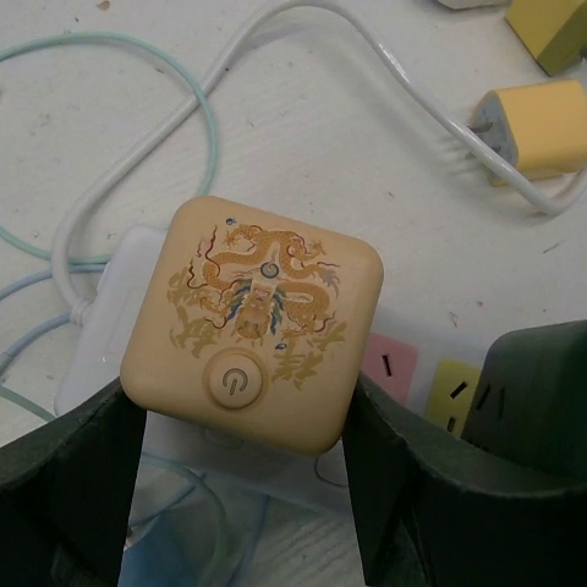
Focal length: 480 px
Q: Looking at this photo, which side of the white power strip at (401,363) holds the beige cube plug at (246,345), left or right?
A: left
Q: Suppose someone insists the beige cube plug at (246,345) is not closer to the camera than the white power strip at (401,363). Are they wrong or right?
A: wrong
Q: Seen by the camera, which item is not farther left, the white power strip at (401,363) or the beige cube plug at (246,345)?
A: the white power strip
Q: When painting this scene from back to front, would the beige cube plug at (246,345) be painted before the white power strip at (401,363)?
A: no
